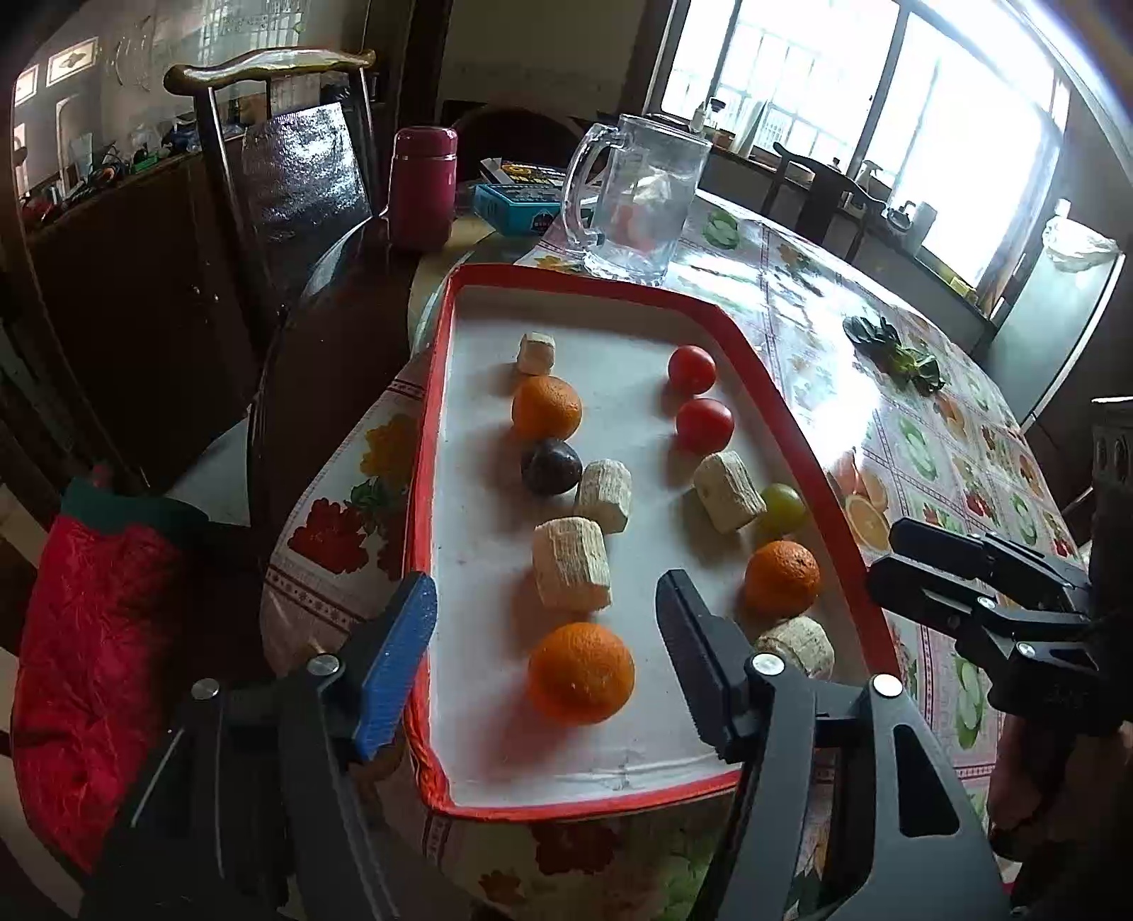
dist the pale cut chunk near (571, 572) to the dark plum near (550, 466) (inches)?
2.0in
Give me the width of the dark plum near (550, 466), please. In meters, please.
0.026m
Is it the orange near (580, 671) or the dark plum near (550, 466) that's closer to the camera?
The orange
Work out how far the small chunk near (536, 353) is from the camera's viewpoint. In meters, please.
0.237m
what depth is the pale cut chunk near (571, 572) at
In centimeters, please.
15.1cm
